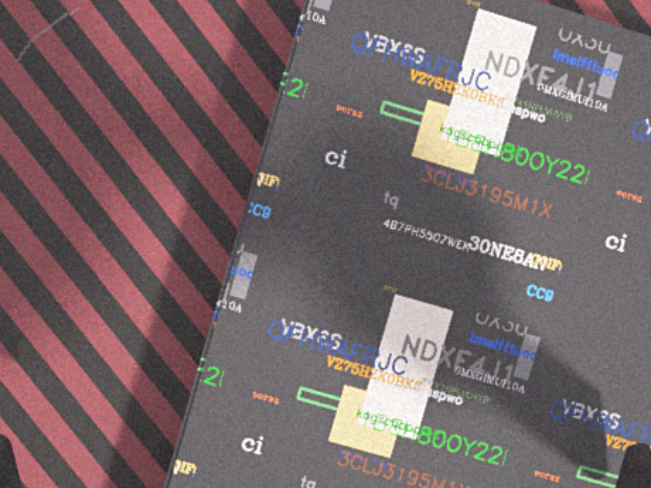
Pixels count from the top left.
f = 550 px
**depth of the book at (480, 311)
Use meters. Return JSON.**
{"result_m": 0.101}

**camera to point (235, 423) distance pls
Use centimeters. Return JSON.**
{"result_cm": 9.9}

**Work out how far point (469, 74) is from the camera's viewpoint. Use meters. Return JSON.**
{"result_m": 0.102}

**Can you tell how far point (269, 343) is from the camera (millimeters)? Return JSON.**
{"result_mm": 100}

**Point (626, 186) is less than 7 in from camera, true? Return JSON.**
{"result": true}

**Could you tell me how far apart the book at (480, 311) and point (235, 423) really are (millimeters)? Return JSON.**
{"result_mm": 49}

